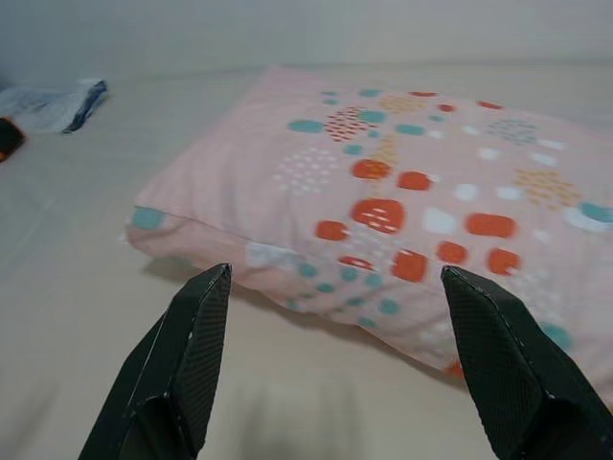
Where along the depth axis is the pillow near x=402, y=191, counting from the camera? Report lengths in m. Somewhere near 0.355 meters.
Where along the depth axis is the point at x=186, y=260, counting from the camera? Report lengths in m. Somewhere near 0.392 meters.
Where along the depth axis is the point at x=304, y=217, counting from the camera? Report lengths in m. Somewhere near 0.353 meters.
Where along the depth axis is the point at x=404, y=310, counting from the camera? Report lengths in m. Somewhere near 0.318 meters.
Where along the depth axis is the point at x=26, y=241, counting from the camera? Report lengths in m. Somewhere near 0.621 meters.
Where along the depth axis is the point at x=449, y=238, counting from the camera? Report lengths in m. Somewhere near 0.324 meters.
